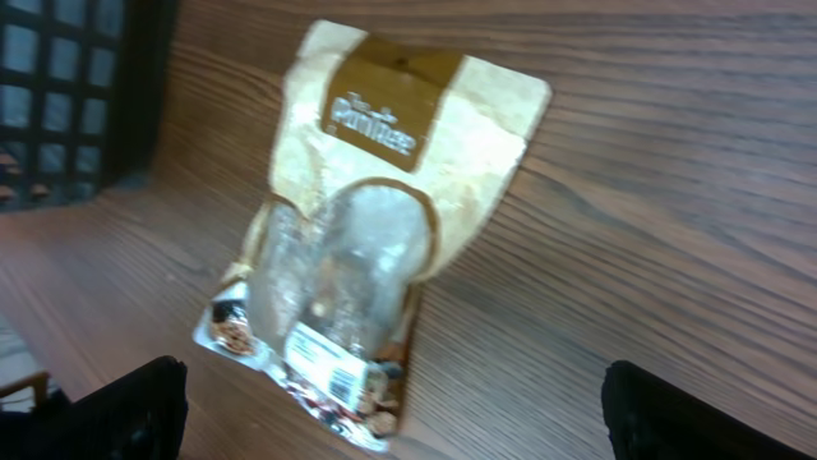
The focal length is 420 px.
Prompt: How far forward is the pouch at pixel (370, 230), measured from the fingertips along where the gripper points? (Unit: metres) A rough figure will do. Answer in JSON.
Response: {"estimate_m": 0.13}

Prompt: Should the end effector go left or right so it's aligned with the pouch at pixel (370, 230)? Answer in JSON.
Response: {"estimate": "left"}

